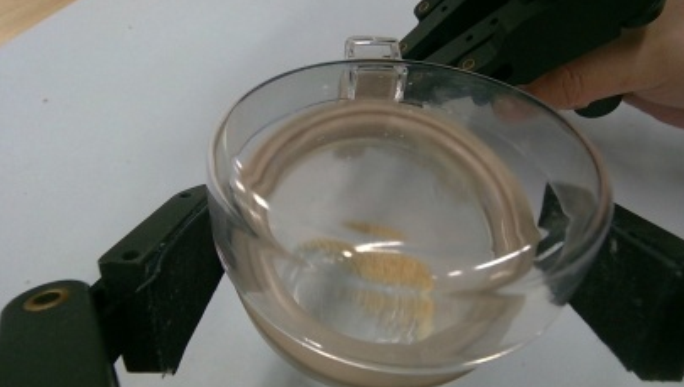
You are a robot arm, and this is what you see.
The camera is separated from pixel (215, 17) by 10.8 inches.
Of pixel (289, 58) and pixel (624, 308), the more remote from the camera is pixel (289, 58).
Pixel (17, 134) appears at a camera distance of 8.3 inches.
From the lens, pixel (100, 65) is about 9.6 inches away.
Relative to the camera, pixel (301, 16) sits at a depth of 11.1 inches.
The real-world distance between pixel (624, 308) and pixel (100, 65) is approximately 11.7 inches.
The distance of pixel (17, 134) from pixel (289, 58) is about 6.6 inches.
